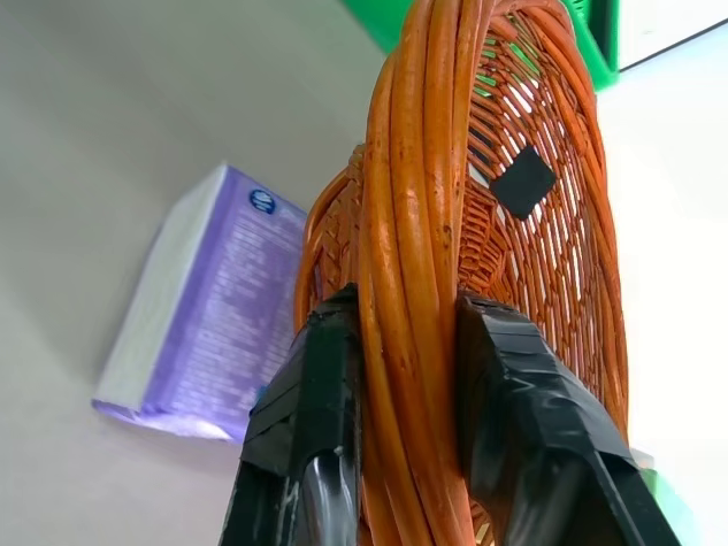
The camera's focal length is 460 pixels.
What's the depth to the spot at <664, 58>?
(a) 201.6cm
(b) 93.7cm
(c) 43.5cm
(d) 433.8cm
b
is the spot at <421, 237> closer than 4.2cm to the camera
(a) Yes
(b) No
b
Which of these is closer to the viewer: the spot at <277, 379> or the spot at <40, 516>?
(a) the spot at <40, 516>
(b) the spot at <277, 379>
b
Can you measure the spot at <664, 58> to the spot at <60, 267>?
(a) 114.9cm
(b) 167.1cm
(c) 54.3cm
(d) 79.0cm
a
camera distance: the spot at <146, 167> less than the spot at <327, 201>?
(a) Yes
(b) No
b
